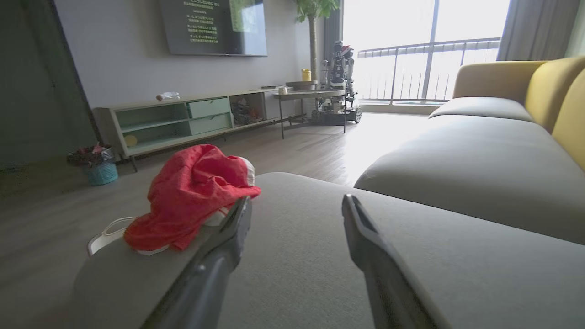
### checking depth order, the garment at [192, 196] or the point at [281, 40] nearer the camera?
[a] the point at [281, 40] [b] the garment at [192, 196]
b

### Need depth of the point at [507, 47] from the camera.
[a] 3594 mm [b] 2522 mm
b

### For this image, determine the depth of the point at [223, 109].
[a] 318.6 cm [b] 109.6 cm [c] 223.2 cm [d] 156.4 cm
c

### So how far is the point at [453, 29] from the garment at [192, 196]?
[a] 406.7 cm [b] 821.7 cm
a

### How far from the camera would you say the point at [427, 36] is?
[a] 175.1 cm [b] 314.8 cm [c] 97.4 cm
b

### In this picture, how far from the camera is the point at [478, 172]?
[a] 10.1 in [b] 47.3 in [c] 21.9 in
c

